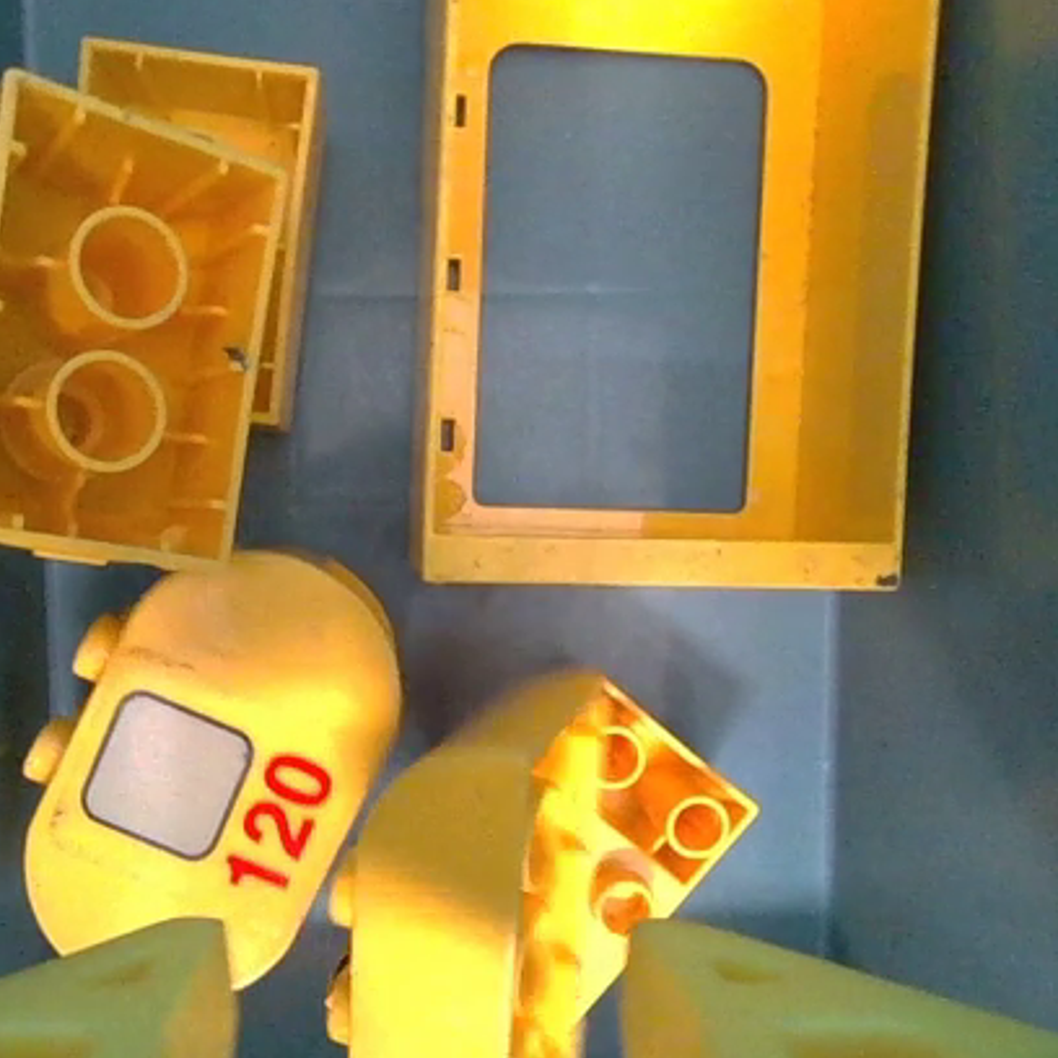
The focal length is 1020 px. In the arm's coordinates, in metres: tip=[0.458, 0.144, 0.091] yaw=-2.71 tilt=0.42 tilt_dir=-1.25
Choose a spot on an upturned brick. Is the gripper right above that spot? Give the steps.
Upturned brick: at (99, 387)
Going straight down, the gripper lands at: (423, 926)
Offset right in the image ≈ -0.035 m
Offset up in the image ≈ 0.058 m
Image right, in the arm's axes = (cos(yaw), sin(yaw)) = (cos(-2.71), sin(-2.71)) = (-0.908, -0.418)
Image up, in the arm's axes = (-sin(yaw), cos(yaw)) = (0.418, -0.908)
Move = offset right × image right + offset up × image up = -0.035 × (-0.908, -0.418) + 0.058 × (0.418, -0.908) = (0.056, -0.038) m
Goal = tip + move = (0.458, 0.144) + (0.056, -0.038) = (0.514, 0.106) m
Distance to move = √(0.056² + (-0.038)²) = 0.068 m
Lined up (within 0.02 m)? 0.068 ≥ 0.02, so no
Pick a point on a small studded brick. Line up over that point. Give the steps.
Small studded brick: at (657, 825)
Going straight down, the gripper lands at: (423, 926)
Offset right in the image ≈ 0.037 m
Offset up in the image ≈ -0.002 m
Image right, in the arm's axes = (cos(yaw), sin(yaw)) = (cos(-2.71), sin(-2.71)) = (-0.908, -0.418)
Image up, in the arm's axes = (-sin(yaw), cos(yaw)) = (0.418, -0.908)
Move = offset right × image right + offset up × image up = 0.037 × (-0.908, -0.418) + (-0.002) × (0.418, -0.908) = (-0.034, -0.014) m
Goal = tip + move = (0.458, 0.144) + (-0.034, -0.014) = (0.424, 0.130) m
Distance to move = √((-0.034)² + (-0.014)²) = 0.037 m
Lined up before the move (within 0.02 m)? 0.037 ≥ 0.02, so no
